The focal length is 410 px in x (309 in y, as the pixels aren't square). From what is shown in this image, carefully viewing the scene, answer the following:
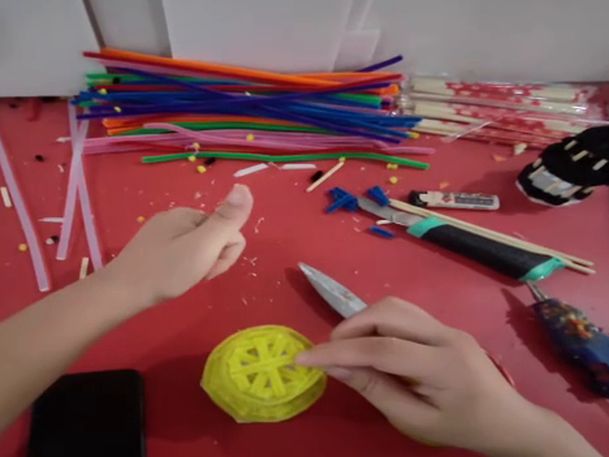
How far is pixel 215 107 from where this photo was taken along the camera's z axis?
43.3 centimetres

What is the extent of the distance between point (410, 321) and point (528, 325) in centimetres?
19.0

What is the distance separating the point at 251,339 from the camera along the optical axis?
0.720 ft

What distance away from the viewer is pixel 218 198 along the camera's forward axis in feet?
1.31

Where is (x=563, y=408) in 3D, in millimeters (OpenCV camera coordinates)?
(196, 182, 318)

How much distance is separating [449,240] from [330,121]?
19.6cm

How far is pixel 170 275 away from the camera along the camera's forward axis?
23.2cm

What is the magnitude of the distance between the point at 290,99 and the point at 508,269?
0.30 meters

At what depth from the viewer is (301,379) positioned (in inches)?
8.21

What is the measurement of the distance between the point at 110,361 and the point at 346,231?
0.833 ft

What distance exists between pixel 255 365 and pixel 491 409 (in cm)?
11.9

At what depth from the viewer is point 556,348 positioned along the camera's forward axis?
34.2cm

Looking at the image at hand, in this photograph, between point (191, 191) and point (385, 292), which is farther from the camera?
point (191, 191)

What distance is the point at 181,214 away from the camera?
25.6 cm

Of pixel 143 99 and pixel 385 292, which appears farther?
pixel 143 99

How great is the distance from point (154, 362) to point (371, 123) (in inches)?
14.33

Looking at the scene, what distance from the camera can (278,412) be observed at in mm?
221

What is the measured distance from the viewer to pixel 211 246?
0.24 meters

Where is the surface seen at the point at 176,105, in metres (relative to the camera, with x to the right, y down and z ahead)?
(-0.129, -0.159, 0.426)

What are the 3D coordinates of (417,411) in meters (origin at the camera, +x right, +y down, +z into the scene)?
(0.059, 0.125, 0.204)
